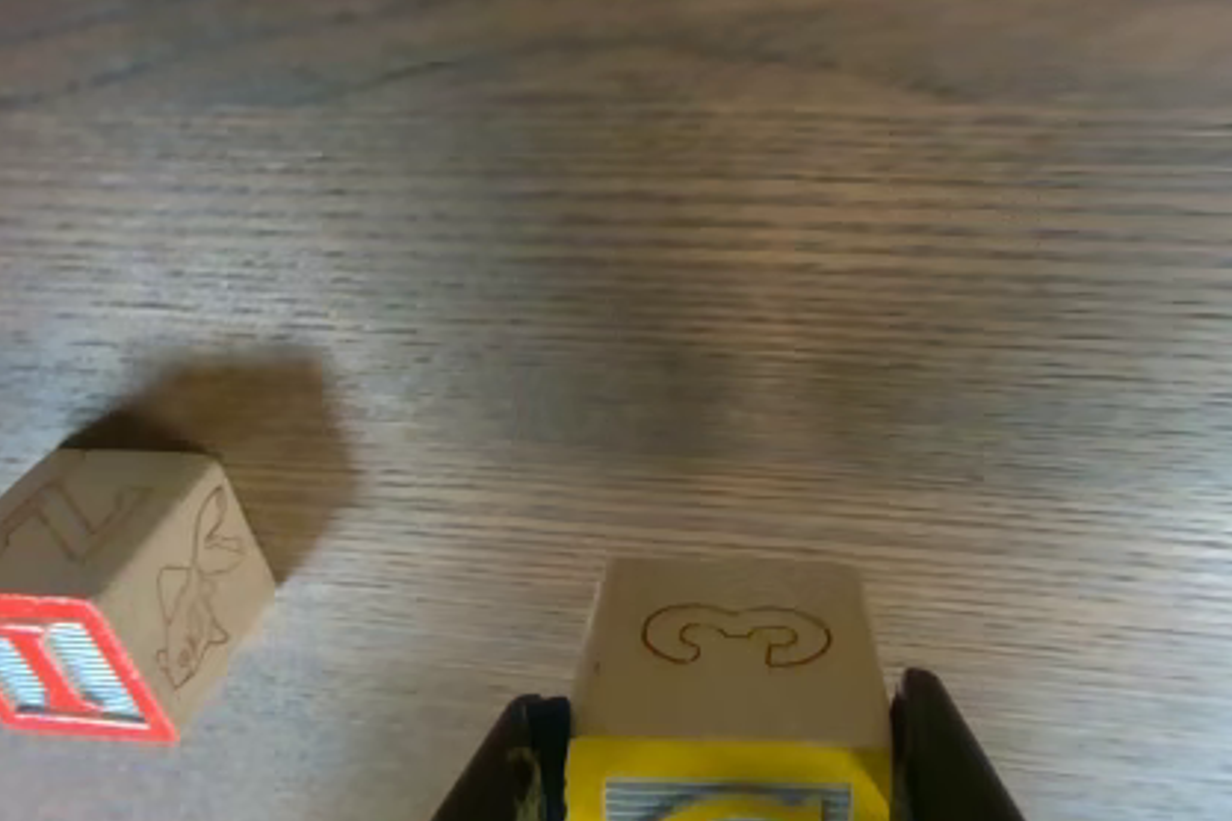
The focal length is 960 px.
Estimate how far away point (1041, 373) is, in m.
0.116
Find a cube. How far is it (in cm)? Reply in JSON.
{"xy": [93, 598], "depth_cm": 12.3}
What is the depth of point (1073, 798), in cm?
16.3
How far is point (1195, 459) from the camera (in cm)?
12.0
